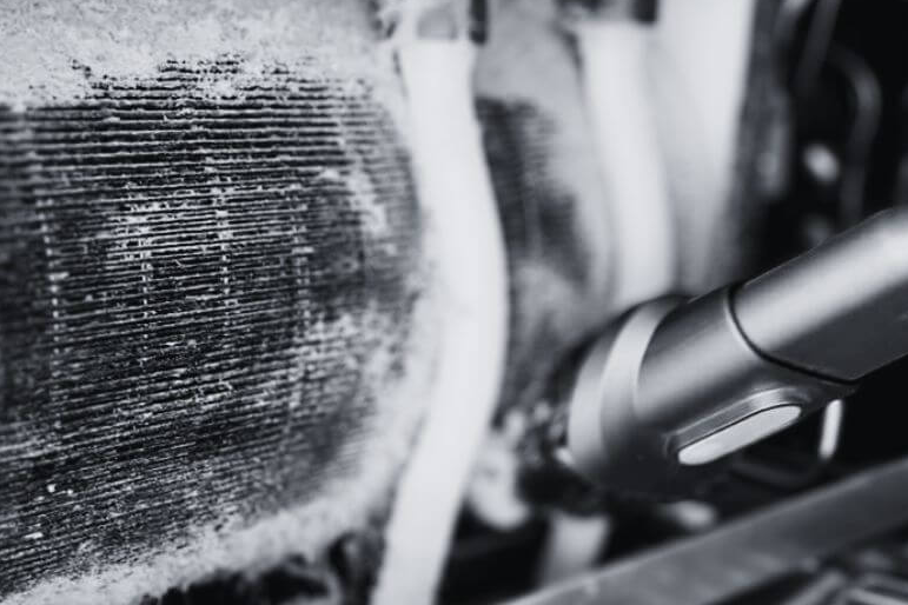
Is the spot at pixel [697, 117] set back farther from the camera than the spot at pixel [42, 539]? Yes
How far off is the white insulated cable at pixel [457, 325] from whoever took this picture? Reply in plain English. About 45.4 cm from the camera.
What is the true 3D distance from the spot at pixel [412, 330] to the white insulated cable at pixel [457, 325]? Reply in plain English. About 1.3 cm apart.
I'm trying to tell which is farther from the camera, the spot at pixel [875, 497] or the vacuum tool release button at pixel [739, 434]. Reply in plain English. The spot at pixel [875, 497] is deeper.
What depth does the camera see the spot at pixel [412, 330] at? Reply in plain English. Estimated at 45.0 cm.
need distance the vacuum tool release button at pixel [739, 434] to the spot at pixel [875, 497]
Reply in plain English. That's roughly 12.9 cm.
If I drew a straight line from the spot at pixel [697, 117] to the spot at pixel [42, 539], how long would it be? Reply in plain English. roughly 30.0 cm
